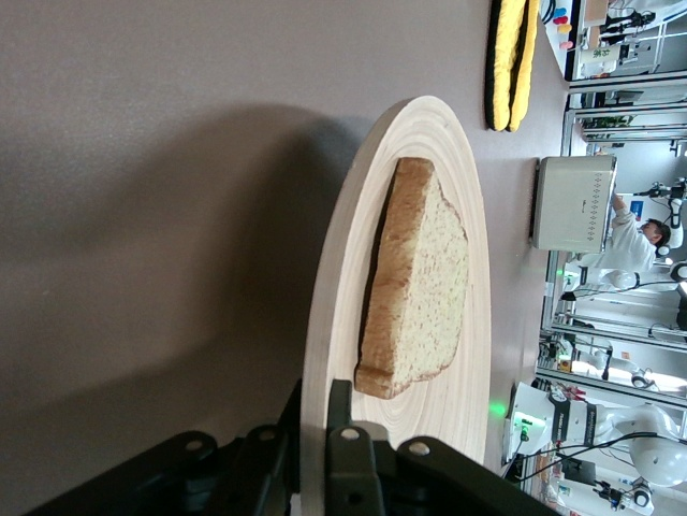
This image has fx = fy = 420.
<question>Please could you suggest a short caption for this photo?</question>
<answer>Gripper holding a wooden plate of bread</answer>
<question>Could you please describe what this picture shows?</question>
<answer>A black gripper holds the edge of a round, pale wooden plate with a slice of bread on it, above a grey-brown table in a robotics lab, with the view turned sideways.</answer>
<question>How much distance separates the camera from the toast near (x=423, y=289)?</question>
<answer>8.6 in</answer>
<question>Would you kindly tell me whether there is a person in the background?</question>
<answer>Yes, there is.</answer>
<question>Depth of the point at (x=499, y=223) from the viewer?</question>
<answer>28.8 in</answer>
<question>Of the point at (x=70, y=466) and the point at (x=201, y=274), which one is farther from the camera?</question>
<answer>The point at (x=201, y=274)</answer>
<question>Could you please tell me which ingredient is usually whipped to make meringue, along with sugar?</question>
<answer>Egg whites</answer>
